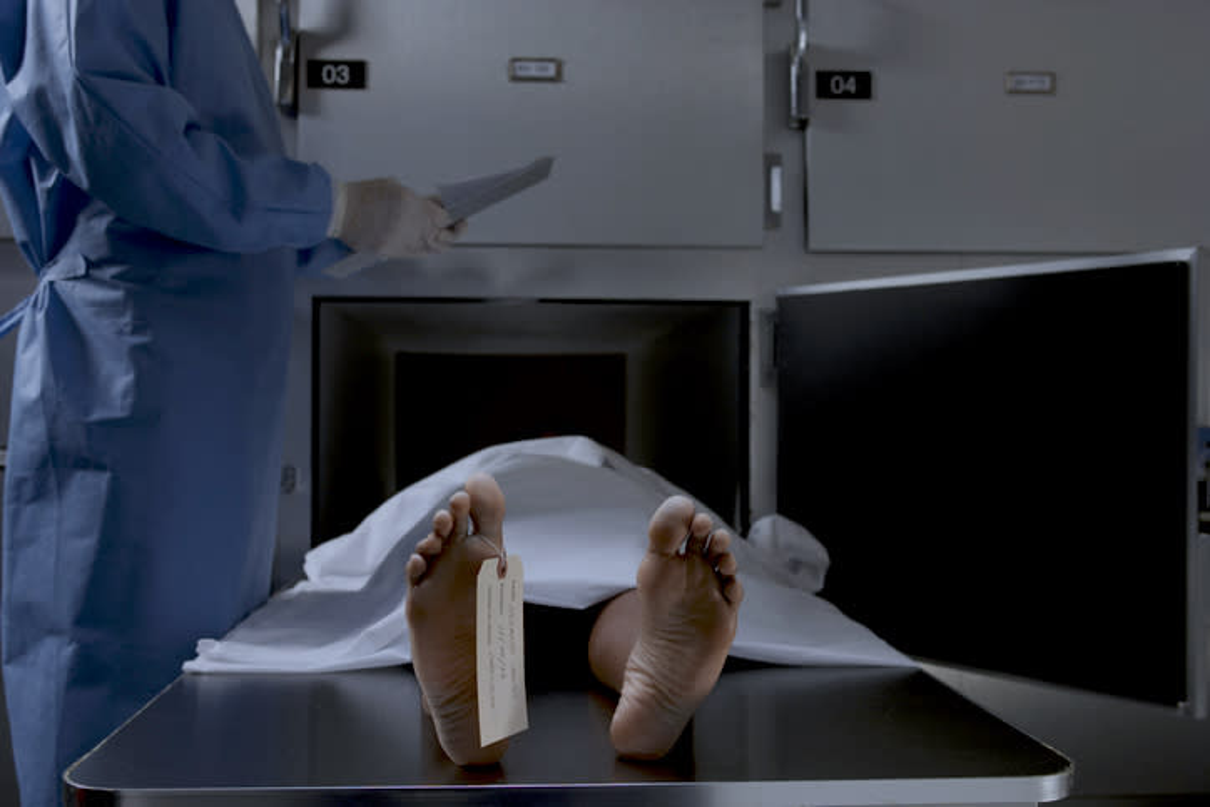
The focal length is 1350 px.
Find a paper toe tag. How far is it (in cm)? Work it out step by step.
Location: (500, 650)
Edges: (498, 558), (500, 739)
Size in pixels = √((500 − 498)² + (739 − 558)²) = 181 px
True size ≈ 14.9 cm
Depth = focal length × true size ÷ size in pixels = 1350 × 14.9 ÷ 181 = 111.1 cm
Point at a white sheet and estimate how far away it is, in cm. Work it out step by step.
Location: (560, 568)
Edges: (199, 644), (826, 558)
Size in pixels = √((826 − 199)² + (644 − 558)²) = 633 px
True size ≈ 70.1 cm
Depth = focal length × true size ÷ size in pixels = 1350 × 70.1 ÷ 633 = 149.5 cm
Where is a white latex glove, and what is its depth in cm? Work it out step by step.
Location: (390, 219)
Edges: (333, 208), (462, 233)
Size in pixels = √((462 − 333)² + (233 − 208)²) = 131 px
True size ≈ 16.5 cm
Depth = focal length × true size ÷ size in pixels = 1350 × 16.5 ÷ 131 = 170.0 cm
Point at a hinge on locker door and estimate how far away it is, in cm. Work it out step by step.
Location: (767, 346)
Edges: (767, 309), (767, 386)
Size in pixels = 386 − 309 = 77 px
True size ≈ 12.5 cm
Depth = focal length × true size ÷ size in pixels = 1350 × 12.5 ÷ 77 = 219.2 cm
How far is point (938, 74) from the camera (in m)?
2.18
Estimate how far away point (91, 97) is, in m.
1.37
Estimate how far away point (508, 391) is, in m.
2.19
